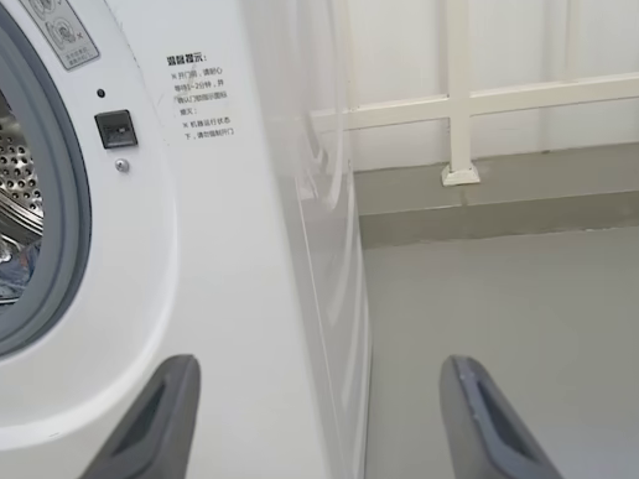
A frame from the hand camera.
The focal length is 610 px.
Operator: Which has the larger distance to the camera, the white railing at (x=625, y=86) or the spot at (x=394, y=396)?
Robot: The white railing at (x=625, y=86)
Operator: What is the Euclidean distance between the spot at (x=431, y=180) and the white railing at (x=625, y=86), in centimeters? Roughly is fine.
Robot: 38 cm
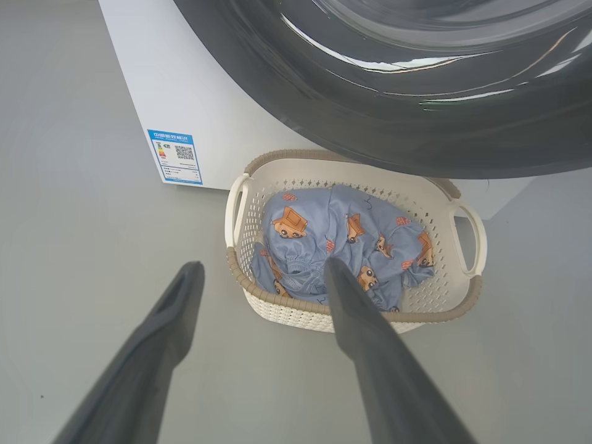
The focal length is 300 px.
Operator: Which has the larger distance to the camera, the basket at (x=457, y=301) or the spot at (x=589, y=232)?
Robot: The spot at (x=589, y=232)
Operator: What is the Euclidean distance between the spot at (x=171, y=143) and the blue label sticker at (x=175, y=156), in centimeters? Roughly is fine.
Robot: 3 cm
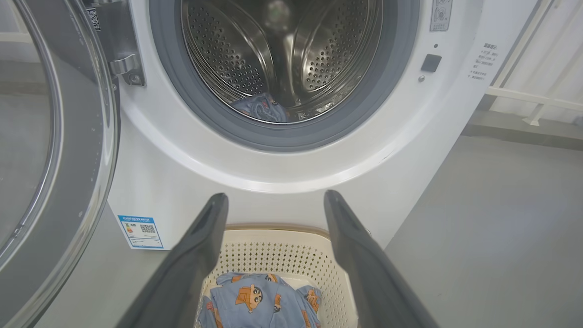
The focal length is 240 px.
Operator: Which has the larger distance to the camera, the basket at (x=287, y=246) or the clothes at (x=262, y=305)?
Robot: The basket
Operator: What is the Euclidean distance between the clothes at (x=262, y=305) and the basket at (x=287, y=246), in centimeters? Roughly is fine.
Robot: 11 cm
